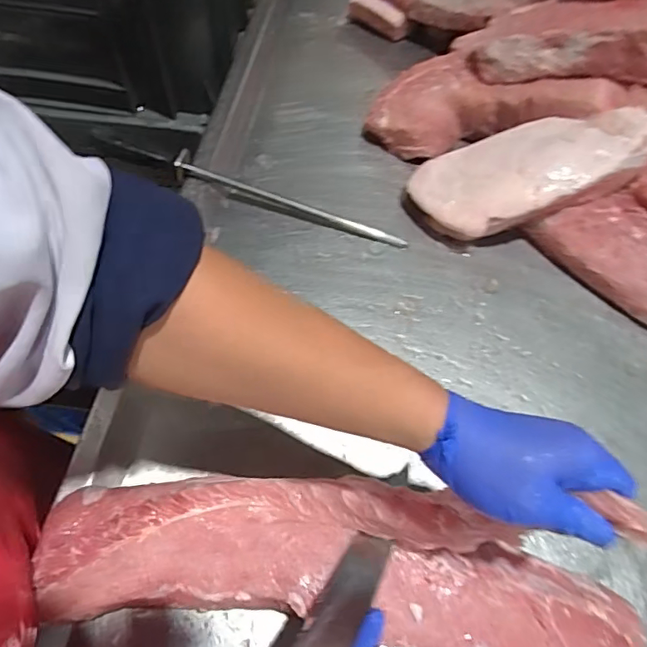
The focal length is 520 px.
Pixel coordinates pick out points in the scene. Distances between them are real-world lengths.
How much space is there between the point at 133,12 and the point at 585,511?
2.561 ft

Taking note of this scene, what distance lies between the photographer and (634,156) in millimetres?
620

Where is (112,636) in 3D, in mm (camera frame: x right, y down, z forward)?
(-186, 276, 438)

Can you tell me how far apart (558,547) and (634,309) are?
0.994 feet

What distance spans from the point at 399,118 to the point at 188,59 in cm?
33.2

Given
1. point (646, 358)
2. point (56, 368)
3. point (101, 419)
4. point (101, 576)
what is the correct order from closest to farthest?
1. point (56, 368)
2. point (101, 576)
3. point (101, 419)
4. point (646, 358)

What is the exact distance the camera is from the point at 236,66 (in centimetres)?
77.6

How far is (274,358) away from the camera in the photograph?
0.989 feet

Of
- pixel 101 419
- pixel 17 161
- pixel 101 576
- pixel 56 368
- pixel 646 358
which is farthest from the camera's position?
pixel 646 358

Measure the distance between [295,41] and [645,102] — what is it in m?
0.518

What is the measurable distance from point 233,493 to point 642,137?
0.600 meters

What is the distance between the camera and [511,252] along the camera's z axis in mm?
683

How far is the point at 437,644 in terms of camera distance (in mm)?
400

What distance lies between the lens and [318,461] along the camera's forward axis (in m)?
0.517

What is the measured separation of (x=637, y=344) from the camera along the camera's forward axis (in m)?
0.621

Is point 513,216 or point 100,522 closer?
point 100,522

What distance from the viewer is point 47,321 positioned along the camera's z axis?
0.831 feet

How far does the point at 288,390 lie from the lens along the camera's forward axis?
1.017ft

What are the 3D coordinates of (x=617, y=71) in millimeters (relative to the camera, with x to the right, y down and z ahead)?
(348, -298, 638)

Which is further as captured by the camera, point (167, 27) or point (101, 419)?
point (167, 27)

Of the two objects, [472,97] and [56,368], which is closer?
[56,368]

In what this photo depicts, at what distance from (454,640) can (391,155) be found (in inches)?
23.29

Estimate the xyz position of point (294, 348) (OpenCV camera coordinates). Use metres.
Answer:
(-0.017, 0.015, 0.302)
